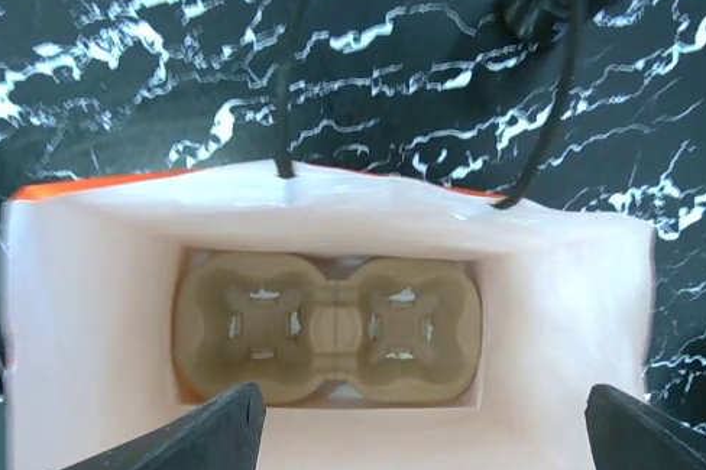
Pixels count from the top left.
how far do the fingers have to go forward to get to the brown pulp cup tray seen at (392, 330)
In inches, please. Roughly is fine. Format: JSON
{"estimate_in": 8}

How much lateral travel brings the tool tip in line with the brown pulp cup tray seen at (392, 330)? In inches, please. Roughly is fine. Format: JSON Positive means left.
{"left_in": 1}

